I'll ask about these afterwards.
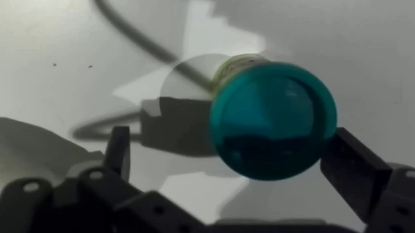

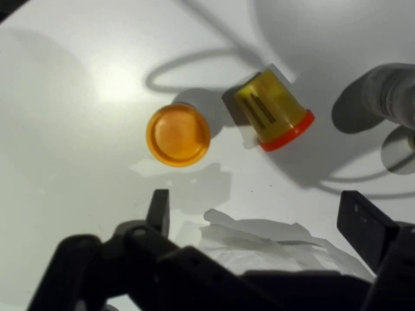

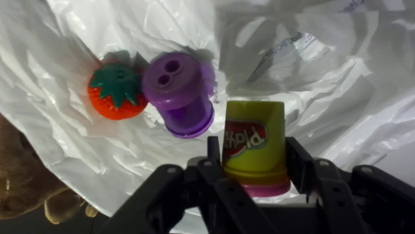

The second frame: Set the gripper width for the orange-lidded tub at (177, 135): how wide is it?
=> about 5.0 cm
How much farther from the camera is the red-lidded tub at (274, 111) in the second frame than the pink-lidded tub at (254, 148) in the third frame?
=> 11.5 cm
